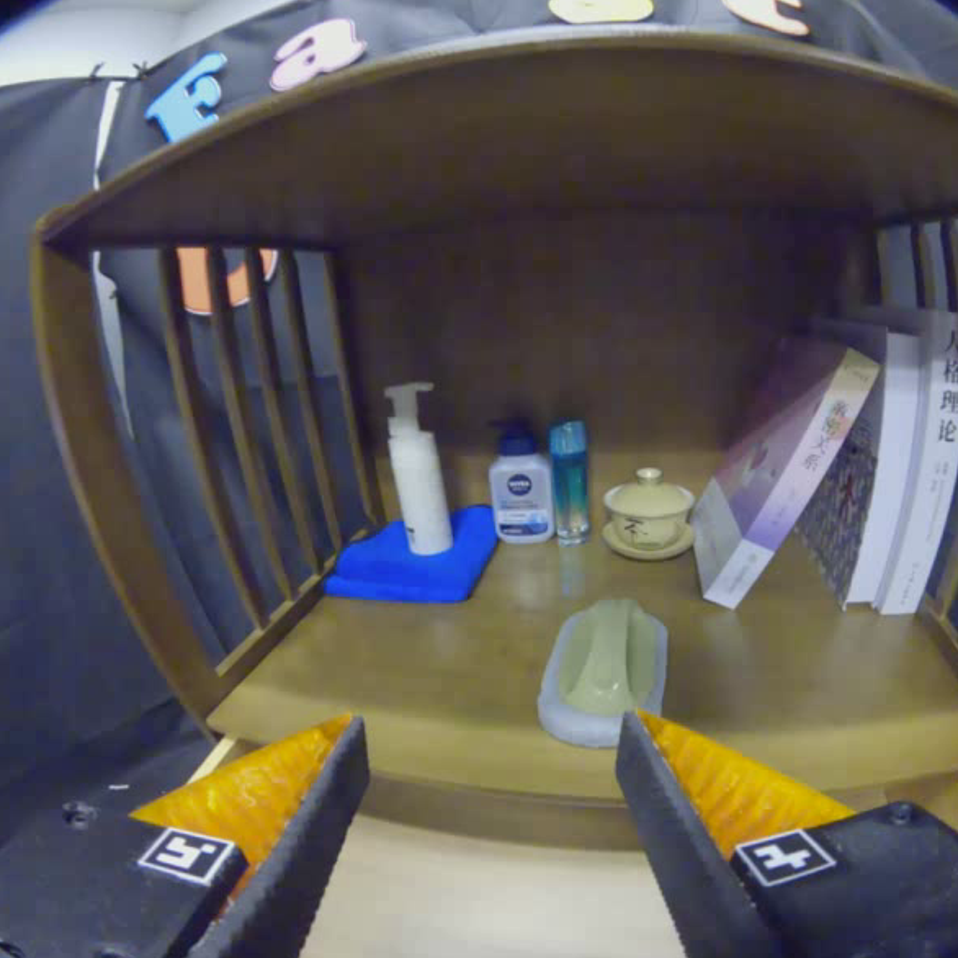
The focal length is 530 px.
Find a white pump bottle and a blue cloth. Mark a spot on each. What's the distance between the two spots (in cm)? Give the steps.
White pump bottle: at (411, 445), depth ≈ 47.1 cm
Blue cloth: at (383, 571), depth ≈ 46.1 cm
Gap across the image ≈ 13.2 cm
Depth gap = 47.1 - 46.1 = 1.0 cm
Straight-line distance = sqrt(gap across the image^2 + depth gap^2) = sqrt(13.2^2 + 1.0^2) = 13.2 cm
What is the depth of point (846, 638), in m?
0.323
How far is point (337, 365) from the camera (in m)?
0.501
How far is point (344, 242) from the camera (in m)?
0.434
